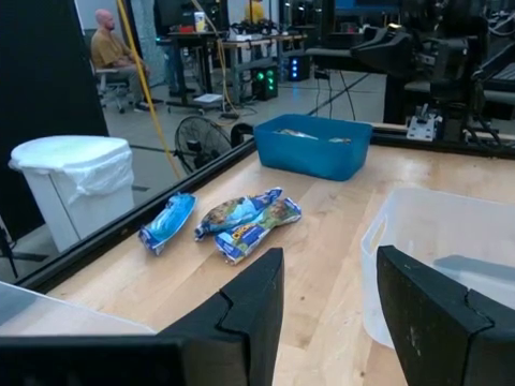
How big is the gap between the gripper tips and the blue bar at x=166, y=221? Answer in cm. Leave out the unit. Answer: 34.4
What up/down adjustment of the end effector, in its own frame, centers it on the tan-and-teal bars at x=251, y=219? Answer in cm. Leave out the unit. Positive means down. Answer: 11.6
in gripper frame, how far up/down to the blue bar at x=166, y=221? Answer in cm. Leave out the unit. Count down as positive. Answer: 11.3
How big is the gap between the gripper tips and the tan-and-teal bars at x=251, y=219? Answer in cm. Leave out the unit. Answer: 32.2
